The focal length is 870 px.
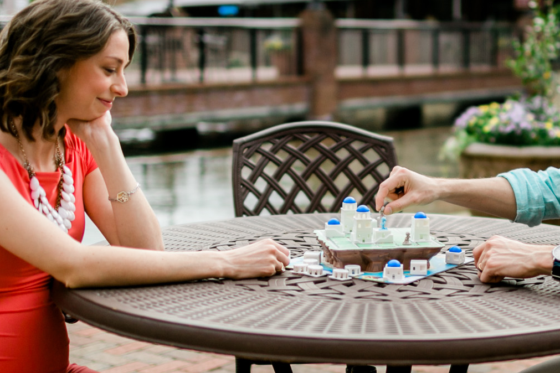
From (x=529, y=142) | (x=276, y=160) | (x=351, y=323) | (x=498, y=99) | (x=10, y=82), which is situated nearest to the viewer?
(x=351, y=323)

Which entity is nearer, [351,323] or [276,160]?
[351,323]

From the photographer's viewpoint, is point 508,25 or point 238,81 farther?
point 508,25

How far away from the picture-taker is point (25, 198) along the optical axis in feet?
6.84

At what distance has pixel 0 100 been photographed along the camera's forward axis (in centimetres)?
210

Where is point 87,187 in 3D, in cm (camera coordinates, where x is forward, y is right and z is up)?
(245, -52, 0)

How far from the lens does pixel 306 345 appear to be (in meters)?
1.56

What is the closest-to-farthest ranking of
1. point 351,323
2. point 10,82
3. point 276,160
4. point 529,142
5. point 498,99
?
1. point 351,323
2. point 10,82
3. point 276,160
4. point 529,142
5. point 498,99

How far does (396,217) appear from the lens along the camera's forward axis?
2869mm

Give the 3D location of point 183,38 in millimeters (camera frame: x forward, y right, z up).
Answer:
(15280, -1632, 2542)

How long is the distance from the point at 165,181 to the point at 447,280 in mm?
9107

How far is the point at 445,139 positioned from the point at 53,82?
46.0 ft

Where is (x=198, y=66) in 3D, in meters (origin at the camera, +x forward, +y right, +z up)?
(15.50, -1.41, 2.09)

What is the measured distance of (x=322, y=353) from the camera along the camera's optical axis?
5.09 ft

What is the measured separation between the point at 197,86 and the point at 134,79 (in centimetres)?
108

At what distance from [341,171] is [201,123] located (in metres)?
13.7

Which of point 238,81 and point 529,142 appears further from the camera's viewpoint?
point 238,81

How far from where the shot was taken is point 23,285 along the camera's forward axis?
2.08 metres

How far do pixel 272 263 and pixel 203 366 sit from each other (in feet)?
7.15

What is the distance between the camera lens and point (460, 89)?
19771mm

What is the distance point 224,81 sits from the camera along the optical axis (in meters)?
15.8

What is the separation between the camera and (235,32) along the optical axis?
16.0 meters

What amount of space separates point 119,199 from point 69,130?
0.72 ft
